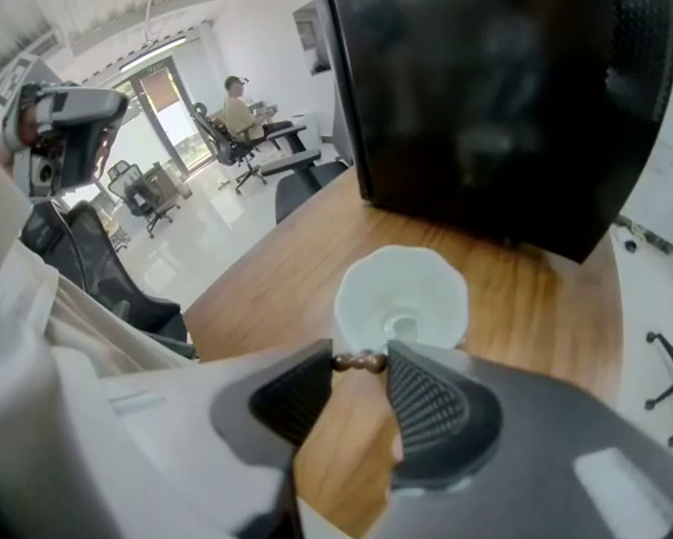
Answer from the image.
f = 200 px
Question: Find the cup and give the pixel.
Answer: 404,292

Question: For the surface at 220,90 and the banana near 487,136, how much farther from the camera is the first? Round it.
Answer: I can't find the banana in this picture.

